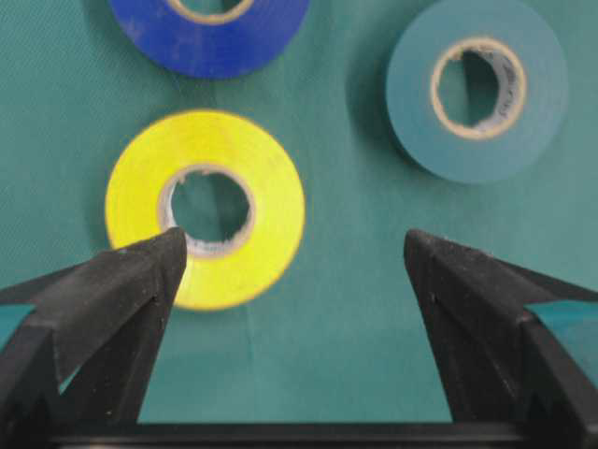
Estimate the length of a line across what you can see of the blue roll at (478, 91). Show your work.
True size ≈ 7.1 cm
Endpoints: (386, 91), (567, 91)
Size in the image = 567 - 386 = 181 px
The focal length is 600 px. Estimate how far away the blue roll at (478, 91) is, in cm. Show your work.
Depth = focal length × true size / size in the image = 600 × 7.1 / 181 = 23.5 cm
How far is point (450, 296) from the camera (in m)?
0.132
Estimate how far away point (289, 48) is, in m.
0.236
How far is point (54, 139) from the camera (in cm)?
23.5
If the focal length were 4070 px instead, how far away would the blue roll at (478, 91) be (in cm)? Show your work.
Depth = focal length × true size / size in the image = 4070 × 7.1 / 181 = 159.7 cm
